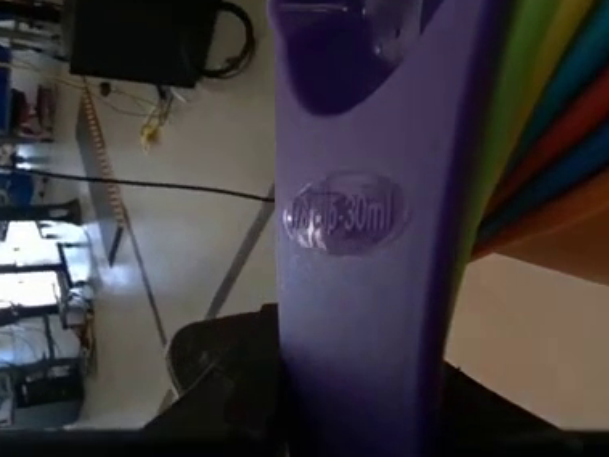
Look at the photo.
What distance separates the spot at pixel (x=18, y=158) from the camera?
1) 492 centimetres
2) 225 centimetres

1)

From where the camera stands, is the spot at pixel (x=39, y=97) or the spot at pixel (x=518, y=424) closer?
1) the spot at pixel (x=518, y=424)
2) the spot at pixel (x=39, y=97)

1)

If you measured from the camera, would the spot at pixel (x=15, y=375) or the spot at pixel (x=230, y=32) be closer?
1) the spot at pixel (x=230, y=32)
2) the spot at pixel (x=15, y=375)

1)

